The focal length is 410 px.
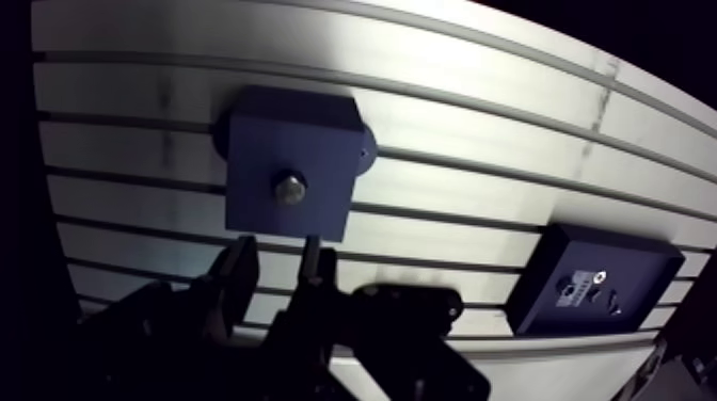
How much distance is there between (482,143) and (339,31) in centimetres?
13.8

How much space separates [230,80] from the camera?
26.5 centimetres

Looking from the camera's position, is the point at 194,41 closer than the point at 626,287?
Yes

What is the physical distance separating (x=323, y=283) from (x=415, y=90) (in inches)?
7.72

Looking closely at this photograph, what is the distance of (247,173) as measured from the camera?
0.227m

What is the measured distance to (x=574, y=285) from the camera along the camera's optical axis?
0.379 meters

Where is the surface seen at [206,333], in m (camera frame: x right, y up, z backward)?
(-0.042, -0.035, -0.107)

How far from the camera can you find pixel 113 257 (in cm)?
33.4

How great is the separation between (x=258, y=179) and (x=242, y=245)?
7.8cm

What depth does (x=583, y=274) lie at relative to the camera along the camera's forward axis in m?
0.387

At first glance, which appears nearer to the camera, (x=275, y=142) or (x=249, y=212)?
(x=275, y=142)

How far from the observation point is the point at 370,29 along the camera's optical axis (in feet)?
0.836

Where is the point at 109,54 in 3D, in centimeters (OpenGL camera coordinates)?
(-18.2, 11.7, -24.8)

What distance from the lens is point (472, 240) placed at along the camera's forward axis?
1.167 ft

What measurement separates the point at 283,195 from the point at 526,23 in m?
0.211

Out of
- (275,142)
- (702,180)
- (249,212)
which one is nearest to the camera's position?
(275,142)

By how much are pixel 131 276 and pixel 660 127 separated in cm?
53.0

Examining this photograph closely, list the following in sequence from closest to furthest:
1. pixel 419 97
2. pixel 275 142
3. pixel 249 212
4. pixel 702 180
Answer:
pixel 275 142 < pixel 249 212 < pixel 419 97 < pixel 702 180

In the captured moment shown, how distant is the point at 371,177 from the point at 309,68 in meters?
0.096

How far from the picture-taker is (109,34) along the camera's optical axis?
23.4 centimetres

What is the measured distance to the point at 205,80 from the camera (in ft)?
0.861

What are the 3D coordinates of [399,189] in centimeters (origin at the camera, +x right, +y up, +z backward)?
(3.6, 1.8, -32.1)

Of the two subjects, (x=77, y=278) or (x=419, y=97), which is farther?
(x=77, y=278)
